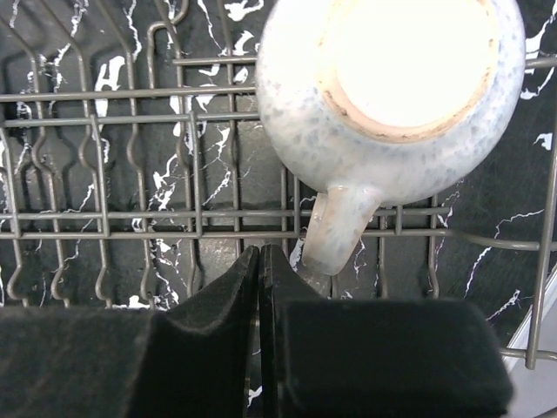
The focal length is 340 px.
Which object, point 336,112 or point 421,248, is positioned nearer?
point 336,112

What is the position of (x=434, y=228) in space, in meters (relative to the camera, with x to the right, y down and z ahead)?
(0.091, 0.010, 0.200)

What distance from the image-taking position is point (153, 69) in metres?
0.197

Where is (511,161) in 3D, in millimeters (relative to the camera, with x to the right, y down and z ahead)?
(132, -29, 192)

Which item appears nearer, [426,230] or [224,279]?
[224,279]

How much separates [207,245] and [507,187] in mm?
181

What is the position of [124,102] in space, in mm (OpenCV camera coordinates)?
(-92, -66, 203)

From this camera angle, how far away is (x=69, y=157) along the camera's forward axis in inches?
8.29

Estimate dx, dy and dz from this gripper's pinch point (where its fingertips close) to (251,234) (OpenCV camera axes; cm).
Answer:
(-0.9, -0.3, 5.8)

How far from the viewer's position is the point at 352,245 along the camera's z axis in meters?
0.132

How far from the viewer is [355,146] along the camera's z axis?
4.23 inches

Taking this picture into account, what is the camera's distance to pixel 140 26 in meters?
0.194

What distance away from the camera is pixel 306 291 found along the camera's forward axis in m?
0.091

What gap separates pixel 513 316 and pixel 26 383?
24.8 cm

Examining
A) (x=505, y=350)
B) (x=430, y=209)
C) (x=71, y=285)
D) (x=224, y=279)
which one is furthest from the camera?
(x=71, y=285)

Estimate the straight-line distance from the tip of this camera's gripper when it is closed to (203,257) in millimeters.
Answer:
79

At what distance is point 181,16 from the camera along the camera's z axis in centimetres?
19.1

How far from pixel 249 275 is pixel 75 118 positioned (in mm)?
165

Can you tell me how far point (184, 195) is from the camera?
0.688 ft

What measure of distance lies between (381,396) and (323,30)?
4.02 inches

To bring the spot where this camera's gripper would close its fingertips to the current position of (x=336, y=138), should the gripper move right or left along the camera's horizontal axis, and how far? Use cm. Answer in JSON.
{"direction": "right", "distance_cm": 2.6}

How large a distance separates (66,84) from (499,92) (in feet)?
0.730

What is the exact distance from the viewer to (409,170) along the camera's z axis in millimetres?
109

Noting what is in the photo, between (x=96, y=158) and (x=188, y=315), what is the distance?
17.6cm

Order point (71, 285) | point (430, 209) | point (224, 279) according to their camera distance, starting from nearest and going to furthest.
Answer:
point (224, 279), point (430, 209), point (71, 285)

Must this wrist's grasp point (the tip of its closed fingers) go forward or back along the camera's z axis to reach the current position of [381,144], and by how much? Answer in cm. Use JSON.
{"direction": "back", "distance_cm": 4.4}

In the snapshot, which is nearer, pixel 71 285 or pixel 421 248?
pixel 421 248
